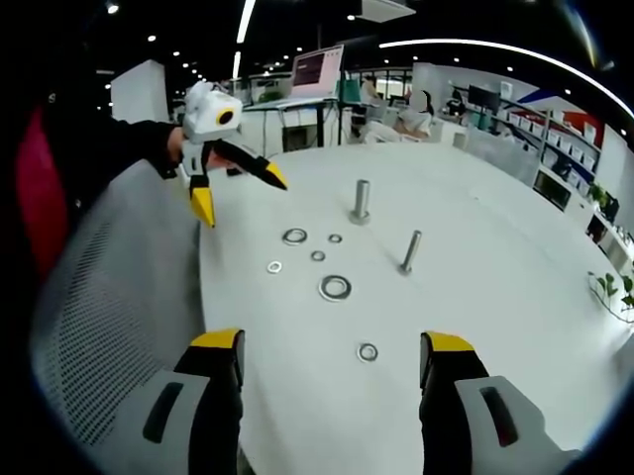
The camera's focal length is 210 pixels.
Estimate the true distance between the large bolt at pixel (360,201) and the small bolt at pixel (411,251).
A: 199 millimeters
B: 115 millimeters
B
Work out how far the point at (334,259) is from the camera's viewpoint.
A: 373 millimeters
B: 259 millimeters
B
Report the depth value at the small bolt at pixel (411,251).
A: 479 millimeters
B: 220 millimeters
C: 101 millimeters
B
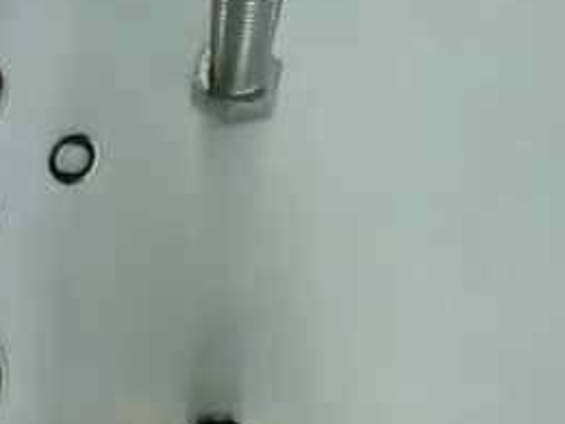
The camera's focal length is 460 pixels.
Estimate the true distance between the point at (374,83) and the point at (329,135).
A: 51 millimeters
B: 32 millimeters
B
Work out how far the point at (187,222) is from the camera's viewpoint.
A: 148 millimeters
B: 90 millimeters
A
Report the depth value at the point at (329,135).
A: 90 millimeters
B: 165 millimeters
B
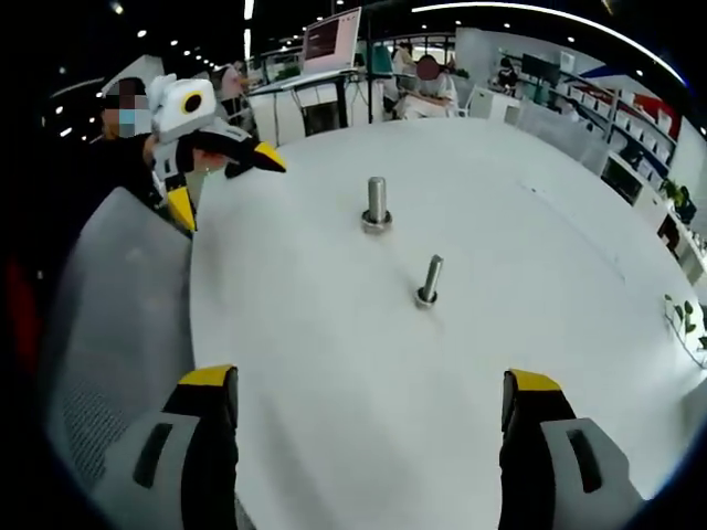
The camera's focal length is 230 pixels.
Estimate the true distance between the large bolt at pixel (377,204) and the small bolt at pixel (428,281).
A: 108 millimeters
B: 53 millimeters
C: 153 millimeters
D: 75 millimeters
A
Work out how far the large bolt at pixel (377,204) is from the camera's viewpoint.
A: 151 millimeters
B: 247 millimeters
B
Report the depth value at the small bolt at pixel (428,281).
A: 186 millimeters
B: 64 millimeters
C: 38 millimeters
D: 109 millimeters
A
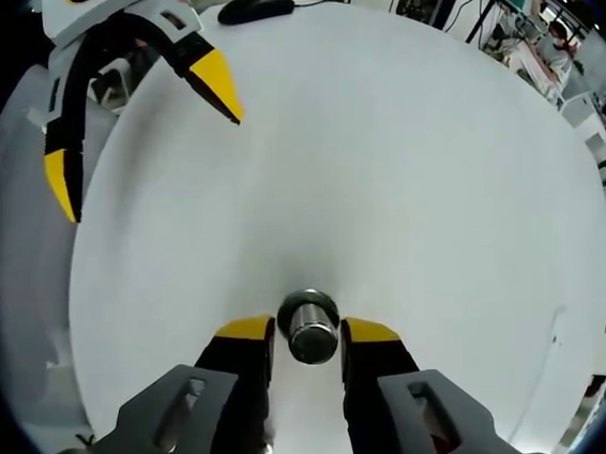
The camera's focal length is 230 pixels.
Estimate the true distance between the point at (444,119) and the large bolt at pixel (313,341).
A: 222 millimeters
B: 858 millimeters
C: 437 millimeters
A
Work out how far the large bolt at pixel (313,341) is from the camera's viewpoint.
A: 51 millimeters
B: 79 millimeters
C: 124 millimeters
B
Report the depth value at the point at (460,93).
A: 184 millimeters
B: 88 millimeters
A
